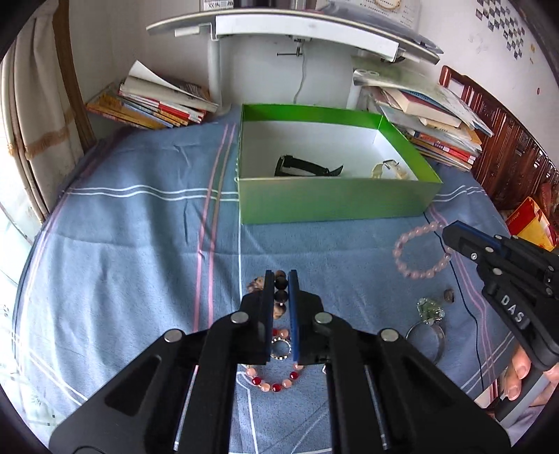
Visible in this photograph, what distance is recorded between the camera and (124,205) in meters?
0.263

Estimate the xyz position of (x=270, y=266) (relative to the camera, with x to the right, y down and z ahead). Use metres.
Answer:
(-0.010, 0.047, 0.227)

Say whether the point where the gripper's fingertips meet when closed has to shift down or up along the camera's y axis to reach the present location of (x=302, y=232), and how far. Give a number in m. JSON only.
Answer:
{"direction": "up", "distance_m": 0.022}

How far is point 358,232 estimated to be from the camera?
26.3 centimetres

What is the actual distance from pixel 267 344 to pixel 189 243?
0.199m

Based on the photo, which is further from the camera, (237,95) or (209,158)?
(237,95)

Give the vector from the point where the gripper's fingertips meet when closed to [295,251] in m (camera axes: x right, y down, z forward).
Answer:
(0.018, -0.001, 0.110)

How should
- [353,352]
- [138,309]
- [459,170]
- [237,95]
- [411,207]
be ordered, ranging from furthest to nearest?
[237,95] > [459,170] > [411,207] > [138,309] > [353,352]

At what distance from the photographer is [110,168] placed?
0.315m

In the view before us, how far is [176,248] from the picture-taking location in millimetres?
229

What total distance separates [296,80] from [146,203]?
475 mm

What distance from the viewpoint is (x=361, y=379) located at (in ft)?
0.138

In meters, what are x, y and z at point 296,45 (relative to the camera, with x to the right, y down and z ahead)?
(0.042, -0.434, 0.396)

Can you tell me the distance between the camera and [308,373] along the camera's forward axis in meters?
0.158

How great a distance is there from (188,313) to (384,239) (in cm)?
24.9

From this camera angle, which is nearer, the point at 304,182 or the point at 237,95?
the point at 304,182

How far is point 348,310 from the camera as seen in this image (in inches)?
7.85

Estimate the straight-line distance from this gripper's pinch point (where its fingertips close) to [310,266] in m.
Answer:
0.106

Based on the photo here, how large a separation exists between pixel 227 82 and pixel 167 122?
0.668 feet

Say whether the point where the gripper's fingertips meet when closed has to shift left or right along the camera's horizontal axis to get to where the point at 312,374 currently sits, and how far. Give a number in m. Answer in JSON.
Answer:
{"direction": "right", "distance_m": 0.030}

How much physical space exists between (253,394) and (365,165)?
372 mm

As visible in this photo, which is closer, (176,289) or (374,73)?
(176,289)

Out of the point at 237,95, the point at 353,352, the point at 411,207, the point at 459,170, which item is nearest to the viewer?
the point at 353,352

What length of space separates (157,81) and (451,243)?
0.501m

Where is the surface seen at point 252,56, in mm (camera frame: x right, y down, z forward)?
(-68, -413, 418)

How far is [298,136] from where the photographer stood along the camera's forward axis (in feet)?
1.241

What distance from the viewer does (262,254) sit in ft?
0.772
